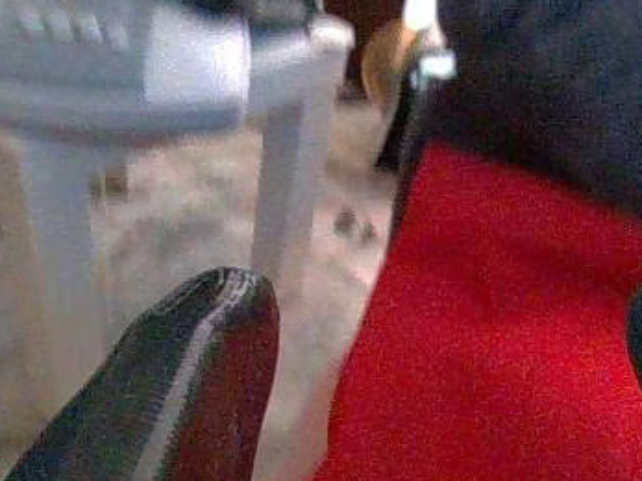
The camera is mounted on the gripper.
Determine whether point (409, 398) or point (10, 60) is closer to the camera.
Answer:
point (409, 398)
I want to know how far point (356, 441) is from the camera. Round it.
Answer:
35 centimeters
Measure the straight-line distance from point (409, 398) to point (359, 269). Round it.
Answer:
63 centimeters
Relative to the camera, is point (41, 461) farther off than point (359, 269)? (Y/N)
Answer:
N
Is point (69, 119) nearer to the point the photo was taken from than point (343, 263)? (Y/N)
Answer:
Y
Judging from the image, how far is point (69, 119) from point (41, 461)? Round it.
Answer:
48 centimeters
